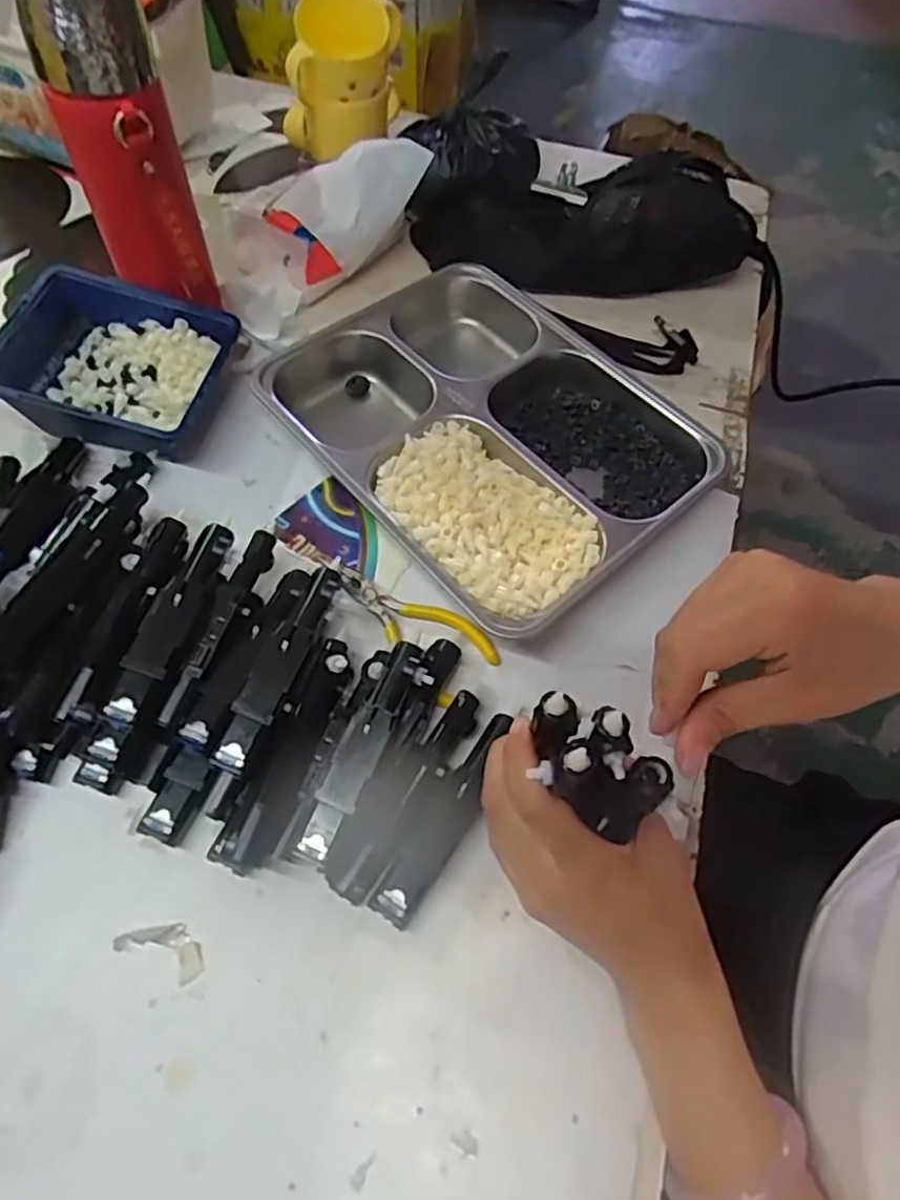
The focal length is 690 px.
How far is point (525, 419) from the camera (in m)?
0.466
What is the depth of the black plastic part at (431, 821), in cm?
36.4
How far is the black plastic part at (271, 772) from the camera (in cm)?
36.5
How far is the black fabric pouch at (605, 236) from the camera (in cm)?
59.8
